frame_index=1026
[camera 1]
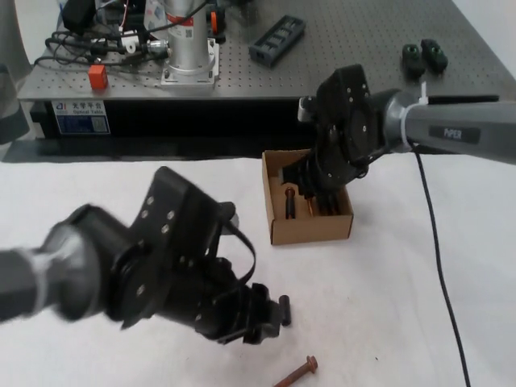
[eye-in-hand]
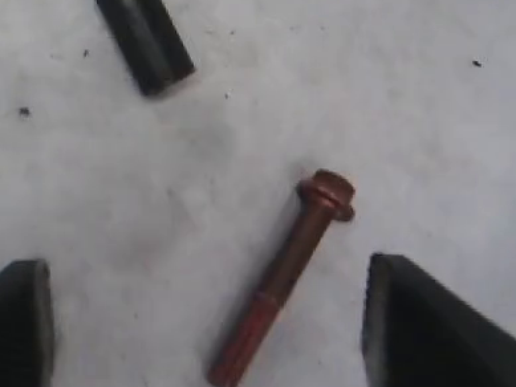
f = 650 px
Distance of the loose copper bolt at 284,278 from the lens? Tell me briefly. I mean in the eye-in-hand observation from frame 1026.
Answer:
Depth: 20.6 cm.
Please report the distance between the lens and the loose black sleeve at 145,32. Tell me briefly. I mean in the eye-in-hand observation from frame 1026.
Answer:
Depth: 18.3 cm.
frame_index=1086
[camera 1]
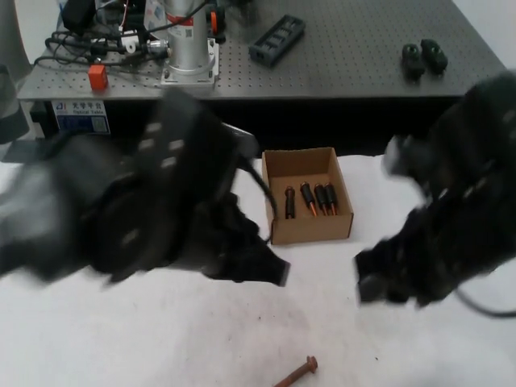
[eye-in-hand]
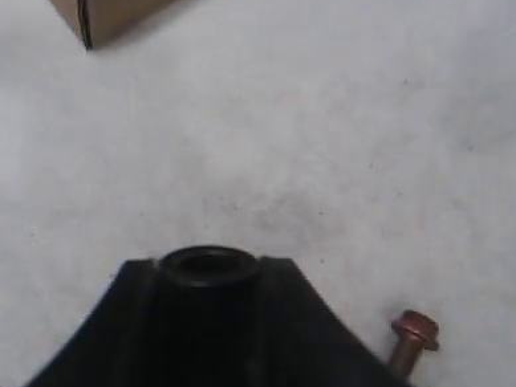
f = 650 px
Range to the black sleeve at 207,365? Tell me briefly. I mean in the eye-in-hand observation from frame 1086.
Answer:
Depth: 10.5 cm.
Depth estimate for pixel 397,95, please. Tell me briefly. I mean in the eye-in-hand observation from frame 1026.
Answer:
It's roughly 24.8 cm from the lens.
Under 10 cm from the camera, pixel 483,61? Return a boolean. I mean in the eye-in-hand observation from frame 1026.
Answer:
false
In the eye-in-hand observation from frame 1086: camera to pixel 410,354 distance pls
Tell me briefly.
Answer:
I'd say 27.7 cm.
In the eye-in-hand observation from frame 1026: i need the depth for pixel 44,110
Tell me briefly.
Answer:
I'd estimate 17.7 cm.
